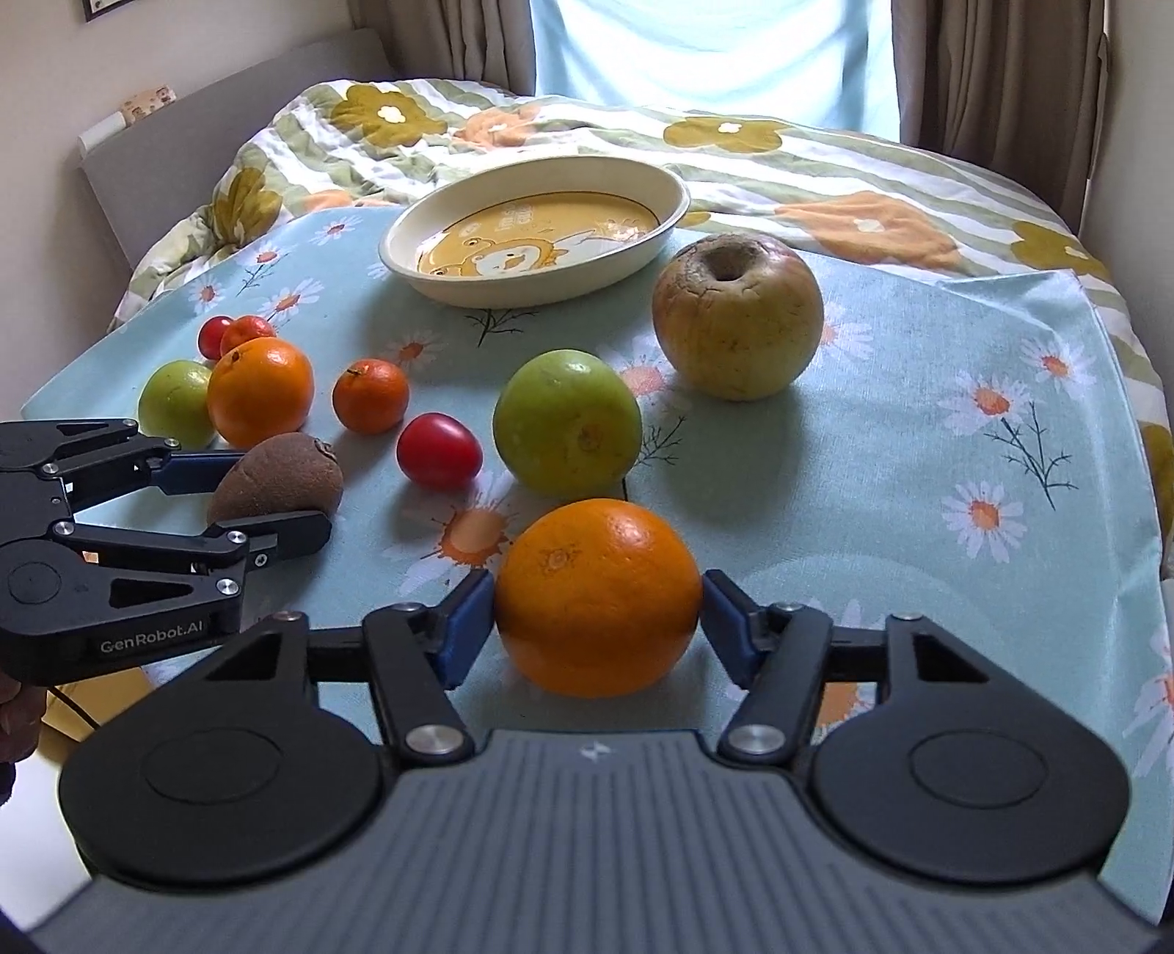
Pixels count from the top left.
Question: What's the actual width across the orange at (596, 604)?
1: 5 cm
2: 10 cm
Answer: 1

